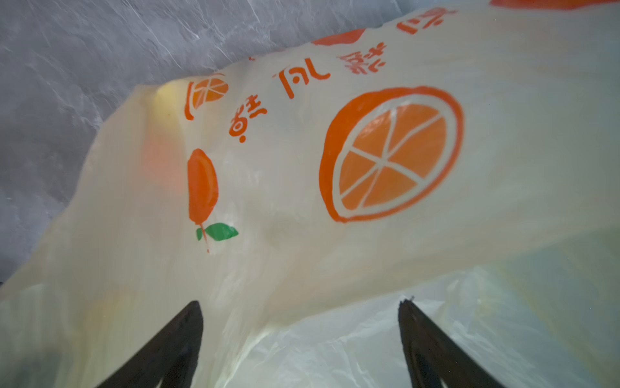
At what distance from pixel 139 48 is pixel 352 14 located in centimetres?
23.8

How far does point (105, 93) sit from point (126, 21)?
79 millimetres

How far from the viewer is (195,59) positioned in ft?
0.799

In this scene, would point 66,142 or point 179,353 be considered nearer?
point 179,353

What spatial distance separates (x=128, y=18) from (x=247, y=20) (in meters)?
0.131

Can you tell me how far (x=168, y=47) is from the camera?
0.242 metres

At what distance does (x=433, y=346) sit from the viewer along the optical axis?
0.230 ft

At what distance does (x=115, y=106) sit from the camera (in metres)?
0.254

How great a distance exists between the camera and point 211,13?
236mm

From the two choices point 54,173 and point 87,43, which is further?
point 54,173

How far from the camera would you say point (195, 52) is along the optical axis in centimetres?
24.3

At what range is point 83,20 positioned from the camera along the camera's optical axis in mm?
240

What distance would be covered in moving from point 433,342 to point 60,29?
416mm

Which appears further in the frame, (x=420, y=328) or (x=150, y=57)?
(x=150, y=57)

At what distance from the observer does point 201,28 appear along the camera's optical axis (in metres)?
0.239

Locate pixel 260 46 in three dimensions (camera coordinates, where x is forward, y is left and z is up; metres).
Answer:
(0.240, 0.046, 0.146)

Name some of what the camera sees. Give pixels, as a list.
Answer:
- orange glow (160, 161)

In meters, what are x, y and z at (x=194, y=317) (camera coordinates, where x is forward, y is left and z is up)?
(0.087, 0.044, -0.049)
